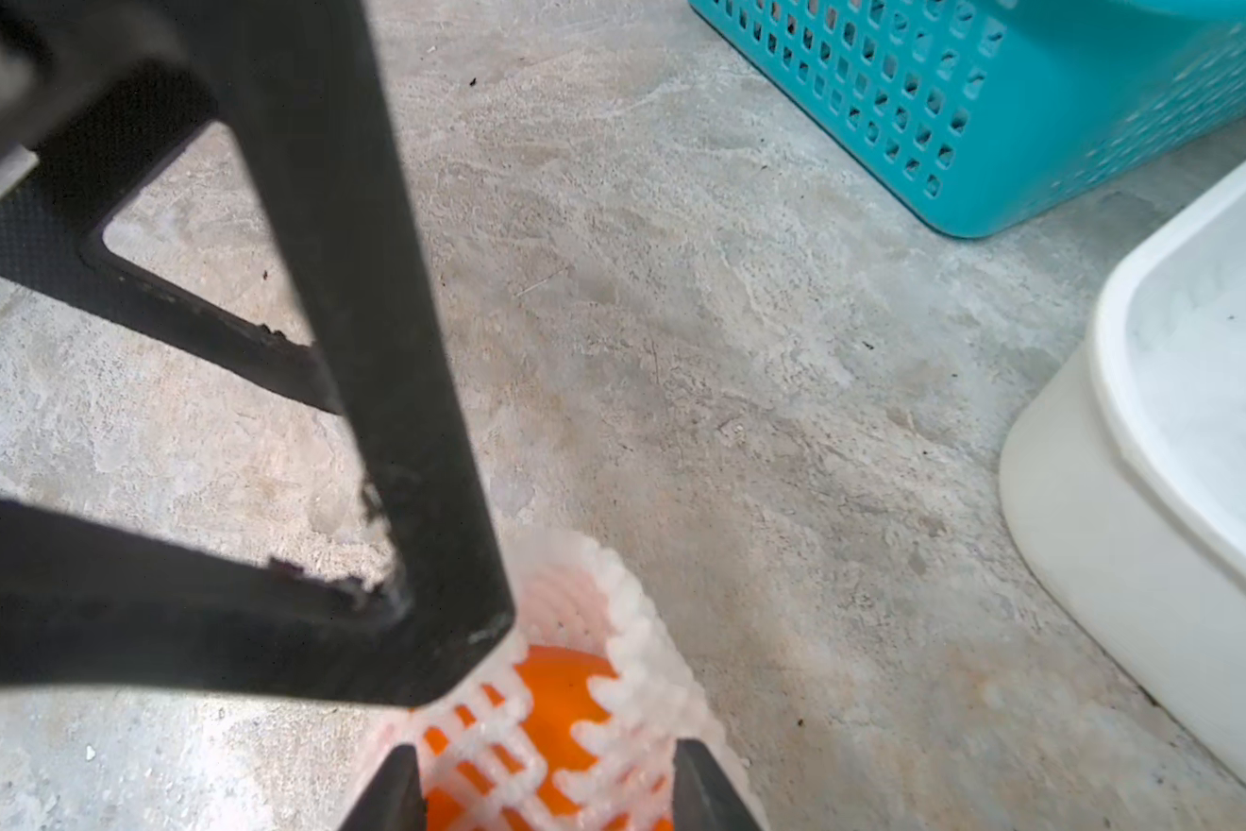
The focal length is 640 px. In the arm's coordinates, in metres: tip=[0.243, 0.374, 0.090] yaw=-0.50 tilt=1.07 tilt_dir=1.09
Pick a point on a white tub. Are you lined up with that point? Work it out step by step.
White tub: pixel (1236, 466)
Going straight down, the gripper lands at: (550, 816)
Error right in the image ≈ 0.205 m
Error up in the image ≈ 0.086 m
Image right, in the arm's axes = (cos(yaw), sin(yaw)) = (cos(-0.50), sin(-0.50)) = (0.878, -0.479)
Image up, in the arm's axes = (-sin(yaw), cos(yaw)) = (0.479, 0.878)
Move = error right × image right + error up × image up = 0.205 × (0.878, -0.479) + 0.086 × (0.479, 0.878) = (0.221, -0.023) m
Target = tip + move = (0.243, 0.374) + (0.221, -0.023) = (0.464, 0.351) m
Length of the move = √(0.221² + (-0.023)²) = 0.222 m
Lined up (within 0.02 m)? 0.222 ≥ 0.02, so no
